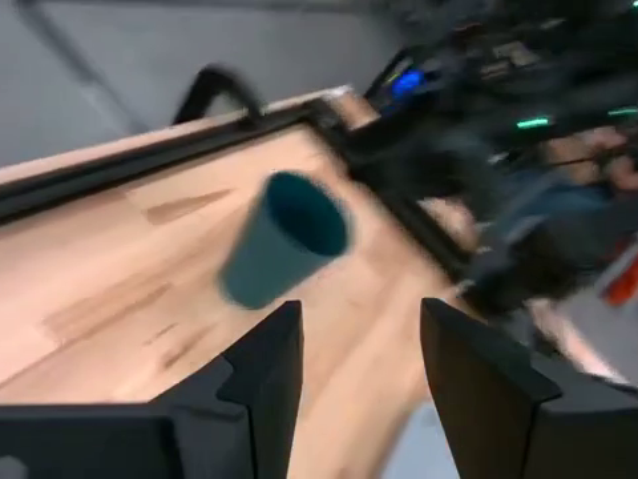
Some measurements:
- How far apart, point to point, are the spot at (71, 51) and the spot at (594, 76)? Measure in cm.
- Approximately 190.3 centimeters
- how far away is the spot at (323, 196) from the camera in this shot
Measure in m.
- Approximately 0.350 meters
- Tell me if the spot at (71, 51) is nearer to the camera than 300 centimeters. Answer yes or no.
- Yes
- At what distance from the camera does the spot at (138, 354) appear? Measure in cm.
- Approximately 30.0 centimeters
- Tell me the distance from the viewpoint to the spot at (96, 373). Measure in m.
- Approximately 0.277 meters
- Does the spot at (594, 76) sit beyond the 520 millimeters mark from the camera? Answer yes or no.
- No
